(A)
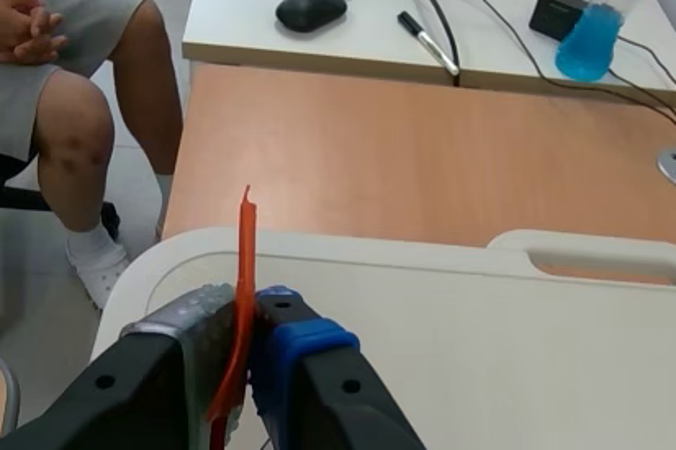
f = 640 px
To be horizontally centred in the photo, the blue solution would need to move left.
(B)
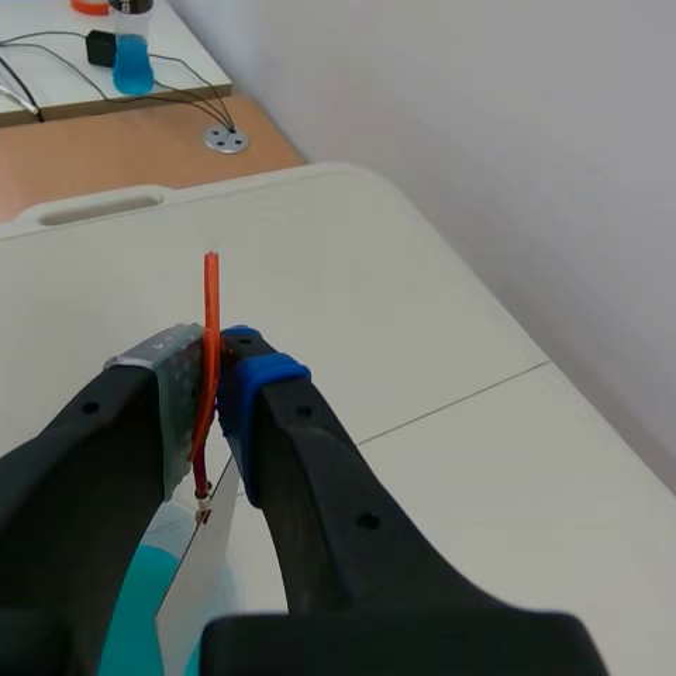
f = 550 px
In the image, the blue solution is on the left.
